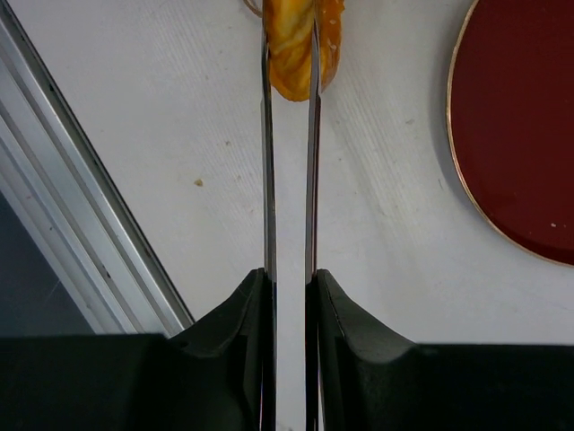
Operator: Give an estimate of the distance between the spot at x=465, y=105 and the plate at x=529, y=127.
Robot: 59 millimeters
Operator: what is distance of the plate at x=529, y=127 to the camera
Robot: 296 millimeters
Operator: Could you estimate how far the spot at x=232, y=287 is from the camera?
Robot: 350 millimeters
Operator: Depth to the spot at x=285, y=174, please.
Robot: 319 millimeters
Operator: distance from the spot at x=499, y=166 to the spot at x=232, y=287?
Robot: 269 millimeters
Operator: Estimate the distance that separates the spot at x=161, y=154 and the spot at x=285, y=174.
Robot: 113 millimeters
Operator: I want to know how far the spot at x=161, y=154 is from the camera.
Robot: 318 millimeters
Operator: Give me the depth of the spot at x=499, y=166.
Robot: 305 millimeters
